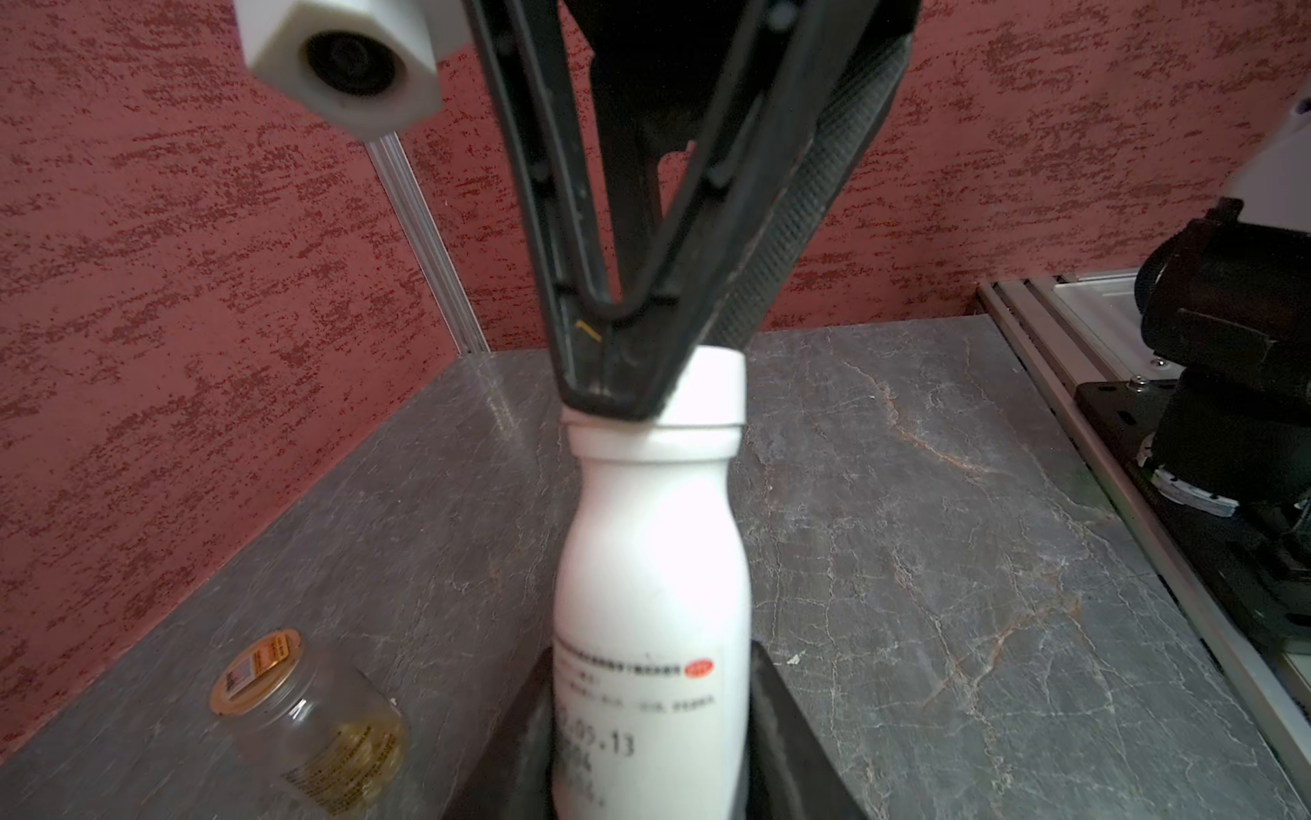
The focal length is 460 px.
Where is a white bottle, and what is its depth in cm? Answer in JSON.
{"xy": [653, 585], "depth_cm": 6.8}
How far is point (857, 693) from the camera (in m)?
0.236
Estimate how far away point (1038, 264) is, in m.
0.513
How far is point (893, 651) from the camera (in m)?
0.248
